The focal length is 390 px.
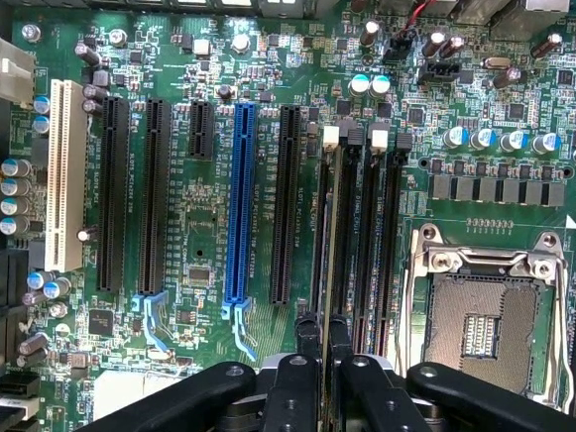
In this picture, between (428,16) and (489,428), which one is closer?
(489,428)

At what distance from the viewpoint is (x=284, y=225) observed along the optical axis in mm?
179

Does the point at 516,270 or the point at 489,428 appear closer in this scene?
the point at 489,428

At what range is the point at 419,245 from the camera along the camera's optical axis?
0.596ft

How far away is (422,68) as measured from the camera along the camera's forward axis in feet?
0.57

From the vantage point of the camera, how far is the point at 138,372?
190 mm

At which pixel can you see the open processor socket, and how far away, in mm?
(483,314), 181 mm

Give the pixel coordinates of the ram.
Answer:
(331, 226)

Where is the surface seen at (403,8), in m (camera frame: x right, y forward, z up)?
(0.051, 0.172, 0.092)

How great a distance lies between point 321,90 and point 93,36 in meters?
0.11

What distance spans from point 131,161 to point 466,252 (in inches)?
6.42

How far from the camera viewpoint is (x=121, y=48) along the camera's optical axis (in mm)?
184

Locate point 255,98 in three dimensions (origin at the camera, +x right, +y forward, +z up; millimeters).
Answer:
(-15, 183, 55)

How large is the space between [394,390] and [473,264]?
0.360 feet

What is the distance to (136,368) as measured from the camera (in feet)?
0.62

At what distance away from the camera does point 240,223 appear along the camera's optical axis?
0.18 metres

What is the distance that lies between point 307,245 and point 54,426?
0.514 ft

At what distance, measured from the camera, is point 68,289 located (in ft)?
0.62
